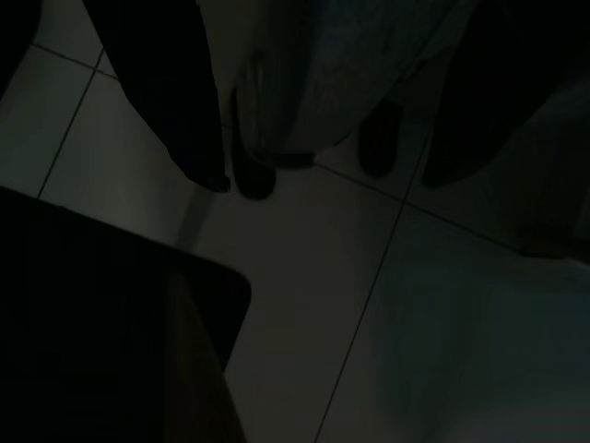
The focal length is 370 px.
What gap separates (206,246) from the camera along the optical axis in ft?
2.038

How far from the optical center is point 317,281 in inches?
25.74

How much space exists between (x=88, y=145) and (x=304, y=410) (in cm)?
59.3

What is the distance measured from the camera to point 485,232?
0.696 meters

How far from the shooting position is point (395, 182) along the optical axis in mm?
666

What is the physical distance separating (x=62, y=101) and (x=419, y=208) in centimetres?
64.2

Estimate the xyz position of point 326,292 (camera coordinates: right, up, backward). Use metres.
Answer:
(0.055, -0.114, -0.657)

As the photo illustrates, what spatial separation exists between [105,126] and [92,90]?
0.062m

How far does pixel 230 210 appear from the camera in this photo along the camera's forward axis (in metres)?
0.625

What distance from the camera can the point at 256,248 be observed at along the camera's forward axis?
634 mm

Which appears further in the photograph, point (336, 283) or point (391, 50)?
point (336, 283)

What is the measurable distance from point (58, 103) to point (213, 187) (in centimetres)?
62.8

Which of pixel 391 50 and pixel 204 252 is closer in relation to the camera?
pixel 391 50

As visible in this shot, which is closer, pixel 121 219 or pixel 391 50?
pixel 391 50

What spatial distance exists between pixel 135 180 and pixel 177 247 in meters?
0.132

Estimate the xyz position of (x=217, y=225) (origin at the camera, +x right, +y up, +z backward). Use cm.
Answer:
(-13.5, 0.6, -62.3)

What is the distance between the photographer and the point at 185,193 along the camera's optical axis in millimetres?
616

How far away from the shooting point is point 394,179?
2.180ft

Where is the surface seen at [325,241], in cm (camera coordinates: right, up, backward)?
(5.3, -2.2, -65.2)

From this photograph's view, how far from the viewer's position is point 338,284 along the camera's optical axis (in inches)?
25.99

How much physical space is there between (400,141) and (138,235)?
488 mm
